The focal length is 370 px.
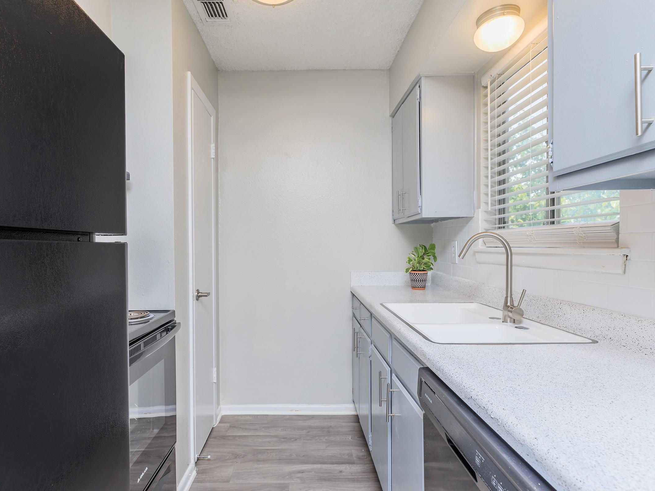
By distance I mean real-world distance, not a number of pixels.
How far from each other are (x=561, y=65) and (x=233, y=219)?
2217mm

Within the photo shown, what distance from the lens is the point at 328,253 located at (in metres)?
2.79

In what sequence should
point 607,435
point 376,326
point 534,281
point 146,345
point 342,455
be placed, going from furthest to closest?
point 342,455
point 376,326
point 534,281
point 146,345
point 607,435

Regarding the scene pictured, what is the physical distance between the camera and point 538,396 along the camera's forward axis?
2.46 ft

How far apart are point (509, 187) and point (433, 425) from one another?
1.26 m

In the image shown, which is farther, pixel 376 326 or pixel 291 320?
pixel 291 320

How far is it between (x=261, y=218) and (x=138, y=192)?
1.14 meters

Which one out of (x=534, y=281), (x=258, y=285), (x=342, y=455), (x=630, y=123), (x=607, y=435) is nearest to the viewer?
(x=607, y=435)

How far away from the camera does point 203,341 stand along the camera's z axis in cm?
226

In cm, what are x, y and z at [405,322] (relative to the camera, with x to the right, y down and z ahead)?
(30, 30, 144)

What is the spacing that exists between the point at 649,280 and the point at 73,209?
1.36 m

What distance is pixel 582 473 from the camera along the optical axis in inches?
20.2

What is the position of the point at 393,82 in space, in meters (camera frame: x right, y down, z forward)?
(0.47, -1.16, 2.65)

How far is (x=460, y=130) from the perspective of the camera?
2101mm

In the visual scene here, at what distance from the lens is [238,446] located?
2296 mm

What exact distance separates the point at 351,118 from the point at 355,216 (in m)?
0.74

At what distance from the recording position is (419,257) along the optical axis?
259 cm

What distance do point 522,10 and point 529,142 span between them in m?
0.52

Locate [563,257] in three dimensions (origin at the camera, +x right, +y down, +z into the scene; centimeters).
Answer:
(86, 4, 138)

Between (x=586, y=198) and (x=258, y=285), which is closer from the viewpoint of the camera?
(x=586, y=198)

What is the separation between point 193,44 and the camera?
6.81 feet

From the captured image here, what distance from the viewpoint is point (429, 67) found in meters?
1.97

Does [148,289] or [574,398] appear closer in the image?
[574,398]
